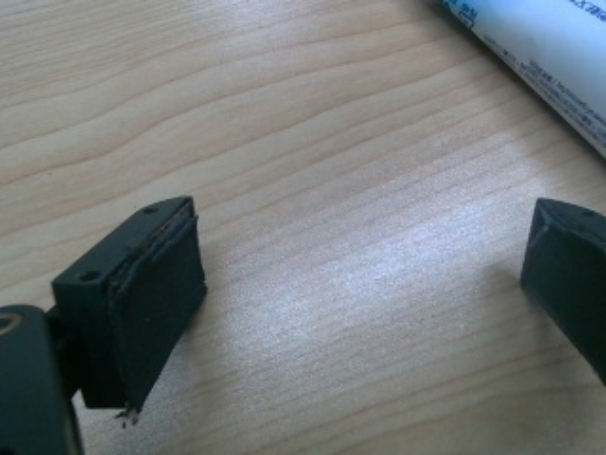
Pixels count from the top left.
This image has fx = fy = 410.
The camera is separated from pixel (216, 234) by 11.2 centimetres.
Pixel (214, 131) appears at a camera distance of 12.6 centimetres.
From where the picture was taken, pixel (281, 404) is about 9.4 centimetres away.
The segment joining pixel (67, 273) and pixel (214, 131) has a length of 7.1 centimetres.
